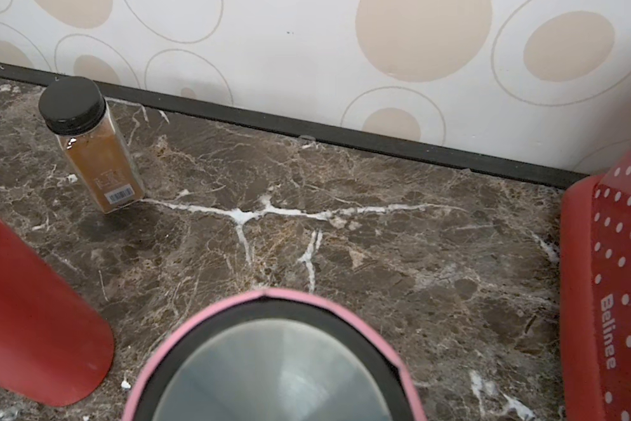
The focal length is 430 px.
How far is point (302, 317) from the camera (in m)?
0.089
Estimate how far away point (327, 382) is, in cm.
8.3
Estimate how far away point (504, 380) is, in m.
0.298
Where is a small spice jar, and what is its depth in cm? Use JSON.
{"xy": [74, 111], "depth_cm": 29.4}
